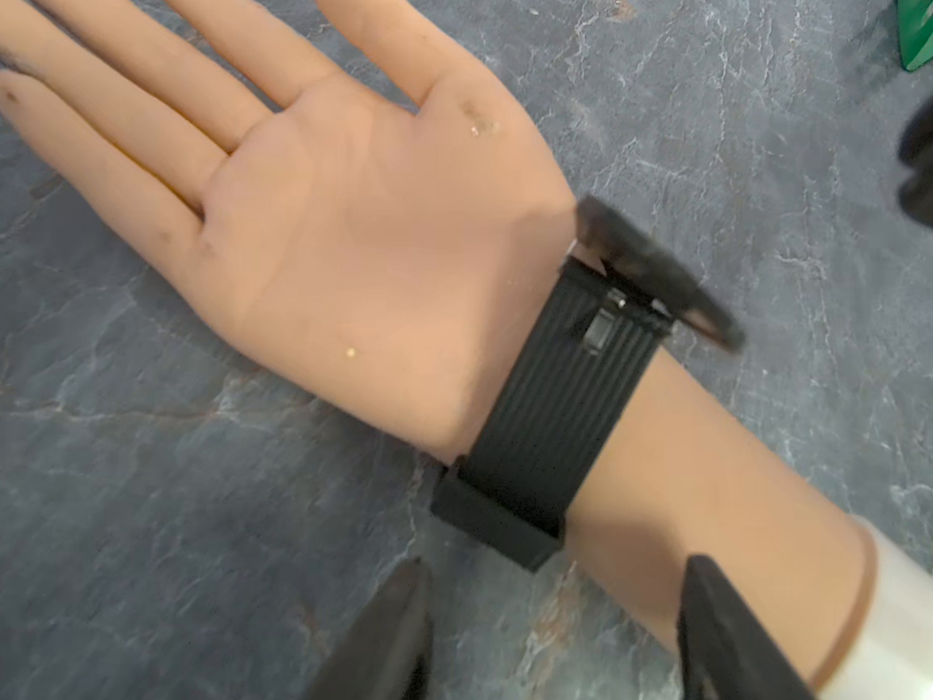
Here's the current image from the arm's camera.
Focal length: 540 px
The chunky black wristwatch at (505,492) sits 21 millimetres from the gripper's fingertips.
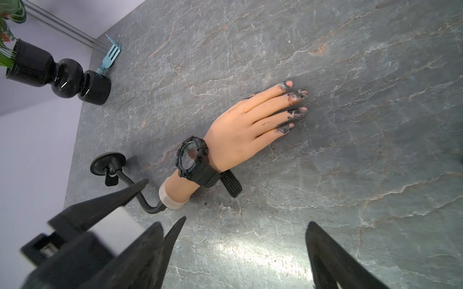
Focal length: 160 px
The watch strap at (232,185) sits 142 millimetres from the gripper's fingertips.
